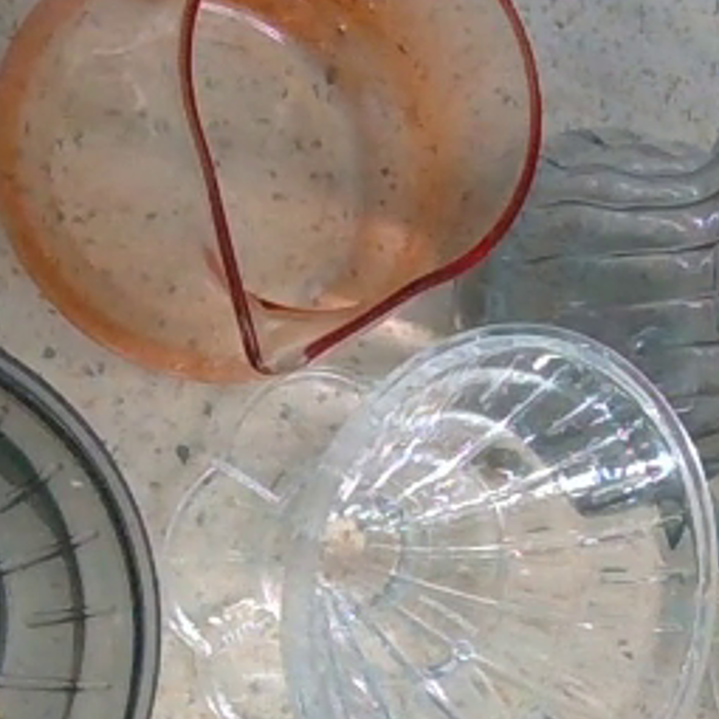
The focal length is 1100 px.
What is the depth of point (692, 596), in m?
0.240
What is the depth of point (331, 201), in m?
0.288
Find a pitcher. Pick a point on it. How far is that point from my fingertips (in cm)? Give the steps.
Where the fingertips would meet: at (528, 703), depth ≈ 9.3 cm
Pitcher: at (260, 139), depth ≈ 27.8 cm
Ahead = object depth − fingertip depth = 27.8 − 9.3 = 18.5 cm
Right of the fingertips ≈ -6.5 cm
Down from the fingertips ≈ -7.5 cm
Total distance = √(ahead² + right² + down²) = √(18.5² + (-6.5)² + (-7.5)²) = 21.0 cm
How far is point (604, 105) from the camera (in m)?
0.350
